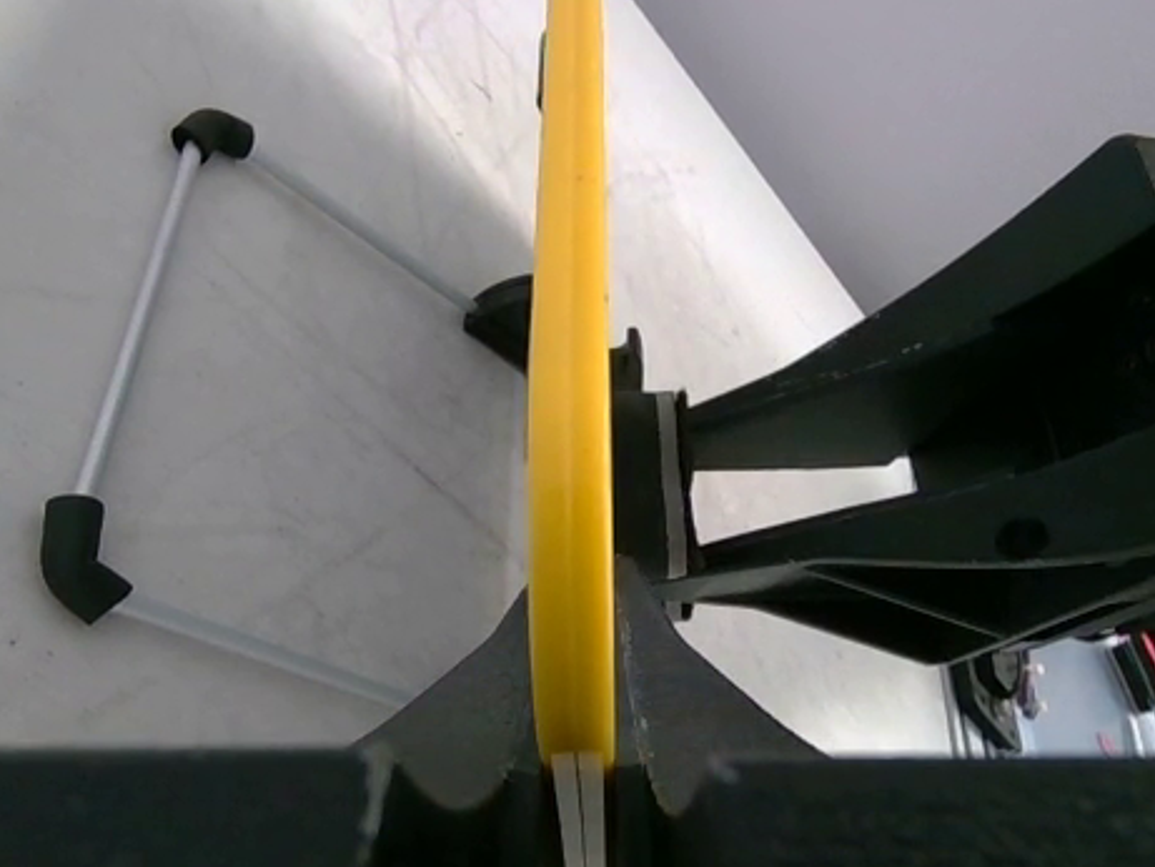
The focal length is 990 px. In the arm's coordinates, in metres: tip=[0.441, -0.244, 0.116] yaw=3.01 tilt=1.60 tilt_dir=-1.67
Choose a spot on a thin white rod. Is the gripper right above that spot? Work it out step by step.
Thin white rod: pixel (189, 161)
Spot straight below the gripper: (215, 776)
Gap right in the image ≈ -0.060 m
Gap up in the image ≈ 0.150 m
Image right, in the arm's axes = (cos(yaw), sin(yaw)) = (cos(3.01), sin(3.01)) = (-0.991, 0.131)
Image up, in the arm's axes = (-sin(yaw), cos(yaw)) = (-0.131, -0.991)
Move = gap right * image right + gap up * image up = -0.060 * (-0.991, 0.131) + 0.150 * (-0.131, -0.991) = (0.040, -0.157) m
Goal = tip + move = (0.441, -0.244) + (0.040, -0.157) = (0.481, -0.401) m
Distance to move = sqrt(0.040^2 + (-0.157)^2) = 0.162 m
Lined up (within 0.02 m)? 0.162 >= 0.02, so no
